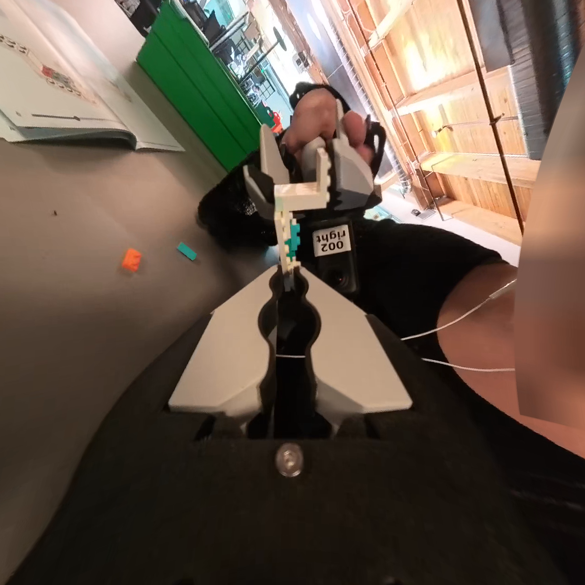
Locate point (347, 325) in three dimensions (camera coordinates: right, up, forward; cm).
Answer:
(2.0, -1.2, 9.1)

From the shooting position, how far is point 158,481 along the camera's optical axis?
47 millimetres

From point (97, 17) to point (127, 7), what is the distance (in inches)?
205.38

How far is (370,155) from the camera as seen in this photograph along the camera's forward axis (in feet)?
0.573

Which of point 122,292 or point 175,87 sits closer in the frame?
point 122,292

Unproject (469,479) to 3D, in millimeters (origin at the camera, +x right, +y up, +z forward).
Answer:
(37, -39, 51)

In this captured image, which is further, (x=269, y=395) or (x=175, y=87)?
(x=175, y=87)

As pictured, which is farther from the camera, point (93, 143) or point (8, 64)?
point (93, 143)

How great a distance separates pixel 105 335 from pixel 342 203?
0.522 ft

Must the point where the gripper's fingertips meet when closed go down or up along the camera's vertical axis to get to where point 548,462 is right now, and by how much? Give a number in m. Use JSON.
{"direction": "down", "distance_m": 0.130}

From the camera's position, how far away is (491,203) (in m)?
4.576

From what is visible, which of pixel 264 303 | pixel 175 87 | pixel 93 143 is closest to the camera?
pixel 264 303

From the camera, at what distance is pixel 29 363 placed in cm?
9.2

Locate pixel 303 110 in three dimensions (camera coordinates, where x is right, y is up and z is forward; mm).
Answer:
(9, 144, 194)

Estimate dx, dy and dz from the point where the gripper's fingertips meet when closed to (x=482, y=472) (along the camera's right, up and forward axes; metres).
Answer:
(0.040, -0.053, -0.100)

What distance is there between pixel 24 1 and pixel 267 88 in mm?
6111

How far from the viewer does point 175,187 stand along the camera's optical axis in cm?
26.5

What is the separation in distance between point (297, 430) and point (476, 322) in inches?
8.01

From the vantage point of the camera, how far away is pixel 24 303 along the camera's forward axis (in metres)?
0.101

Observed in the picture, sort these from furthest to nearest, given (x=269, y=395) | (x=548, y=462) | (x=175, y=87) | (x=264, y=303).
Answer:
(x=175, y=87) > (x=548, y=462) > (x=264, y=303) > (x=269, y=395)

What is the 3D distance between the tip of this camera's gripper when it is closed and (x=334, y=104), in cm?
14.0

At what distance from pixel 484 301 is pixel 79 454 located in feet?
1.055

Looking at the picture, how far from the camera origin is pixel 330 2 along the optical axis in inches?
165.24

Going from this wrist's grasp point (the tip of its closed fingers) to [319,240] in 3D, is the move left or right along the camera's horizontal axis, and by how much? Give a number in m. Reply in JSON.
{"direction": "right", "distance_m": 0.030}

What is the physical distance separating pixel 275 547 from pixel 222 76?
528 mm

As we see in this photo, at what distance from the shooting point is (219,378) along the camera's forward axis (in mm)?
71

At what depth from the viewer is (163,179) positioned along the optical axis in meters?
0.254
